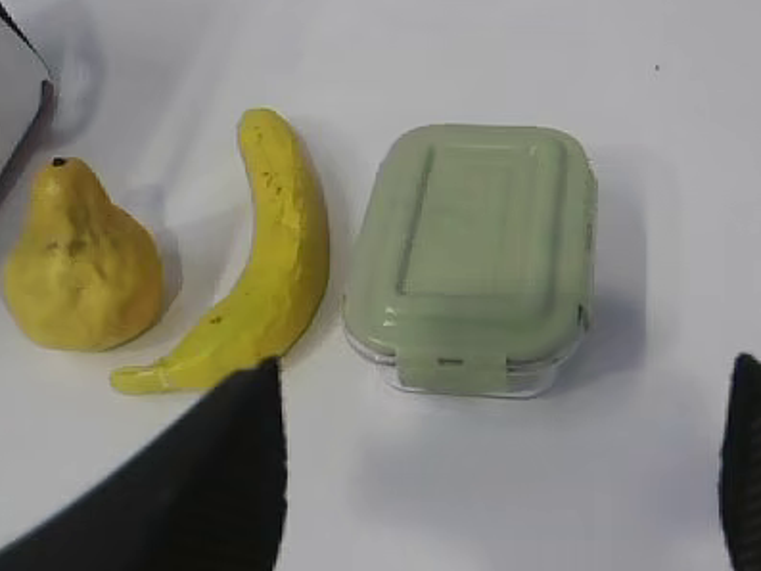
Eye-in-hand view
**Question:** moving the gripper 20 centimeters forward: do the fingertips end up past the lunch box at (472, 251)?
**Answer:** Nope.

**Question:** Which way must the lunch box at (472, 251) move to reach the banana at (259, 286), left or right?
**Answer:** Left.

